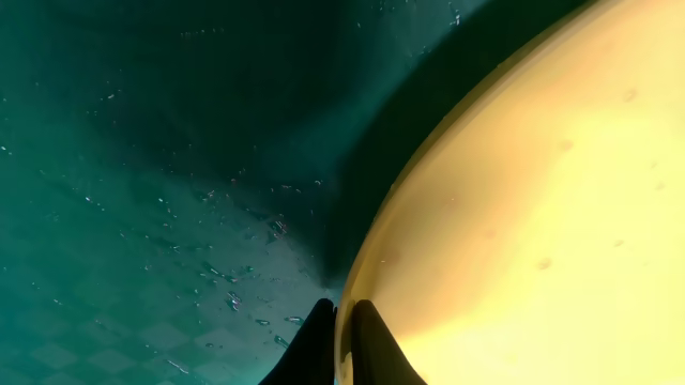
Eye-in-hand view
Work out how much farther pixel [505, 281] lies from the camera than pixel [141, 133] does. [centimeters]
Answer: 4 centimetres
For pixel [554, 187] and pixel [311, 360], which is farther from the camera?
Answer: pixel [554, 187]
